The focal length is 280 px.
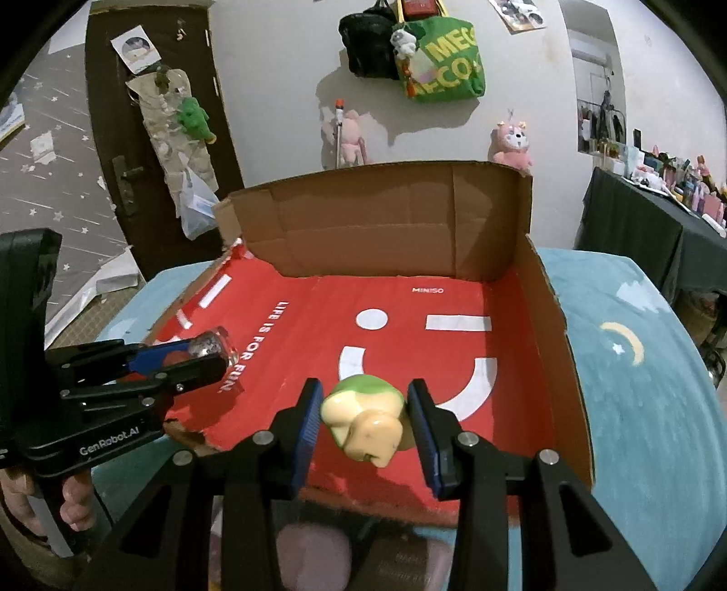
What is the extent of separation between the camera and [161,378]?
0.386ft

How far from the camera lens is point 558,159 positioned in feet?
2.876

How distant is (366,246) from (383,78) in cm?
107.7

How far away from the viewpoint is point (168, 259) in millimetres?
969

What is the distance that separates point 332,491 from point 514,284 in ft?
0.830

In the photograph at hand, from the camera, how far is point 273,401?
0.223 m

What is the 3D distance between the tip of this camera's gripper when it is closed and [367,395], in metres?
0.026

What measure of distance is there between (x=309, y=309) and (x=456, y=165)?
22.3cm

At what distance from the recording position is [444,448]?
0.072 meters

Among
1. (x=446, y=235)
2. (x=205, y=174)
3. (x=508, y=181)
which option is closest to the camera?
(x=508, y=181)

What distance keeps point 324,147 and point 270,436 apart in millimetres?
1390

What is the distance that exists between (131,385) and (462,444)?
0.489ft

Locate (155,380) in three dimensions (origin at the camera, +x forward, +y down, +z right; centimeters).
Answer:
(11.4, 3.4, -11.0)

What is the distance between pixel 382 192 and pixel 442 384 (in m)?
0.199

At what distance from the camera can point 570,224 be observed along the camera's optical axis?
3.431 ft

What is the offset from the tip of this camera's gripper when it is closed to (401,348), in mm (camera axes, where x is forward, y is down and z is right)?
(123, -7, 33)

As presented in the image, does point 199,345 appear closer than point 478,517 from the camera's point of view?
No

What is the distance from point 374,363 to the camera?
0.792ft

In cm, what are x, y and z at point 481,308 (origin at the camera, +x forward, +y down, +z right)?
(27.4, -0.7, 12.2)

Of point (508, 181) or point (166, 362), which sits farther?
point (508, 181)

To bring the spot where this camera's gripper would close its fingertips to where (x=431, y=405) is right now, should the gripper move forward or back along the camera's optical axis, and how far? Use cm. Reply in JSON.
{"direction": "back", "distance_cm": 3.6}

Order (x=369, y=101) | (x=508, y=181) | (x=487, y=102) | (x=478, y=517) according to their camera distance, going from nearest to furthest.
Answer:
(x=478, y=517), (x=508, y=181), (x=487, y=102), (x=369, y=101)

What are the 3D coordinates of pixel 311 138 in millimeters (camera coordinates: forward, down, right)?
(1146, -866, -259)

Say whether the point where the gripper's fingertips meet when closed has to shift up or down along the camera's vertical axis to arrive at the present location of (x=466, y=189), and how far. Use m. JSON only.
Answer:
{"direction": "up", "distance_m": 0.162}

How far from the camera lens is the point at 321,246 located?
338 mm

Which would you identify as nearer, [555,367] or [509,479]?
[509,479]

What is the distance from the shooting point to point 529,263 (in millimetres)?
217
